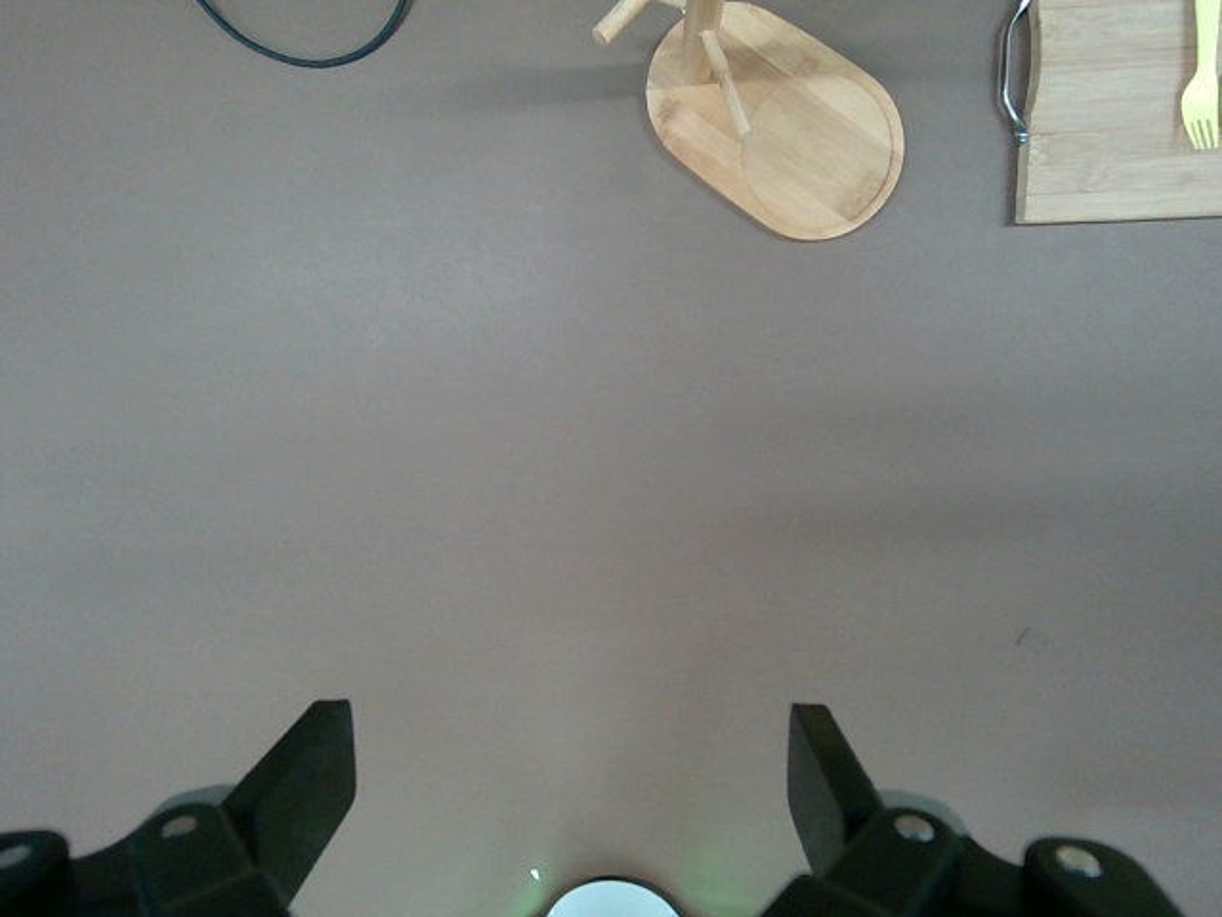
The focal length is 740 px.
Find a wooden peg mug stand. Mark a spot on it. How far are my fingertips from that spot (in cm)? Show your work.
Where the fingertips would meet: at (570, 746), depth: about 16.4 cm
Wooden peg mug stand: at (787, 128), depth: about 58.7 cm
Ahead = object depth - fingertip depth = 58.7 - 16.4 = 42.3 cm
Right of the fingertips: about 14.6 cm
Down from the fingertips: about -33.2 cm
Distance = sqrt(ahead^2 + right^2 + down^2) = sqrt(42.3^2 + 14.6^2 + (-33.2)^2) = 55.7 cm
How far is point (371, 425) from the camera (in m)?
0.659
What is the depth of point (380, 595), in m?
0.688
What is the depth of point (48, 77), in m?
0.619
